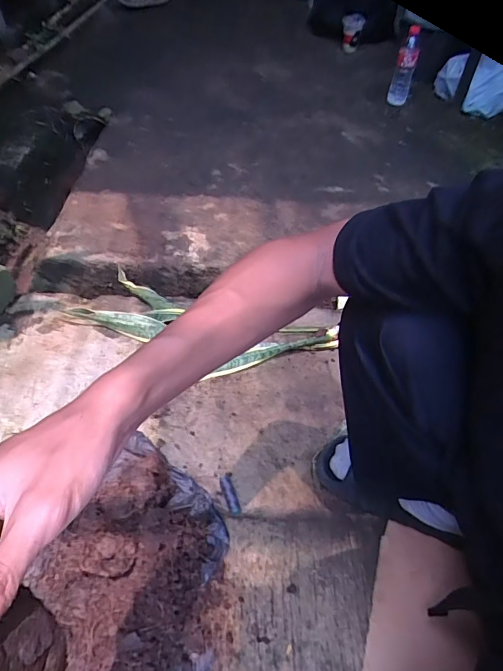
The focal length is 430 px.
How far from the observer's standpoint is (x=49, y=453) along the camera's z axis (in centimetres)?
20.9

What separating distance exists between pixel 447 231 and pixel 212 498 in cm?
54.7

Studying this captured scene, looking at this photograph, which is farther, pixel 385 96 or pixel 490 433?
pixel 385 96

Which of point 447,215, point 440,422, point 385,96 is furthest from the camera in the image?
point 385,96

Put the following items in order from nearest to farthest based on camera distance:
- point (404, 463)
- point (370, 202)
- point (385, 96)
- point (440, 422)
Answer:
point (440, 422) → point (404, 463) → point (370, 202) → point (385, 96)

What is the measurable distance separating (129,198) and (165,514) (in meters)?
0.879

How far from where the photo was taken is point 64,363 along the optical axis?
0.843m

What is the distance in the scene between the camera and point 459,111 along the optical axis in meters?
1.281

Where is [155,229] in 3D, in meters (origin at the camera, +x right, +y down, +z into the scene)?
(-0.245, -0.269, 1.099)

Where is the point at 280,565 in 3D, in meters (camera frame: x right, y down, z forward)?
(0.042, 0.334, 0.625)

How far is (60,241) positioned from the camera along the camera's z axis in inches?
42.81

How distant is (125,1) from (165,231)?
6.103ft

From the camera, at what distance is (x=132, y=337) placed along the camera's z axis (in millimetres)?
878

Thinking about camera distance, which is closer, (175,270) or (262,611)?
(262,611)

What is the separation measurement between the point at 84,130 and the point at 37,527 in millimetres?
1819

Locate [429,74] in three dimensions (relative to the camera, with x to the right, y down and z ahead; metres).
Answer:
(0.548, -0.804, 1.329)

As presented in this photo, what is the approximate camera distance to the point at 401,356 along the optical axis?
0.336m

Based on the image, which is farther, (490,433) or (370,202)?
(370,202)

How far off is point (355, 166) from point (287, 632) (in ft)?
3.898

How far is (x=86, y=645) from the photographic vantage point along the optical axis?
1.794ft

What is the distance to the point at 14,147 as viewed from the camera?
1441 mm

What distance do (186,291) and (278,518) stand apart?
0.613 metres

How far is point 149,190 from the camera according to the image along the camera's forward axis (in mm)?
1340
